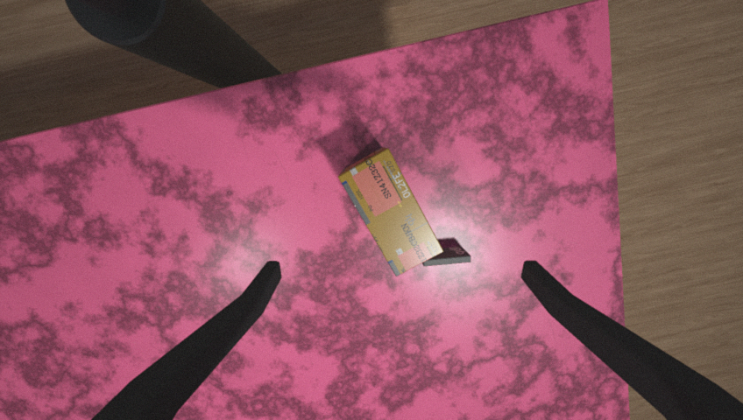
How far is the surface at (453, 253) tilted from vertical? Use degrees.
1°
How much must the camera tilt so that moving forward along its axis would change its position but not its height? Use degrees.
78°
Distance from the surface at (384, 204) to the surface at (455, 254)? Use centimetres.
11.6 cm
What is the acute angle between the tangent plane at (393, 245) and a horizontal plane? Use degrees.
0°
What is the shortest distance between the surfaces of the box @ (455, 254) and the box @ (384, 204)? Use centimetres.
1.7 cm
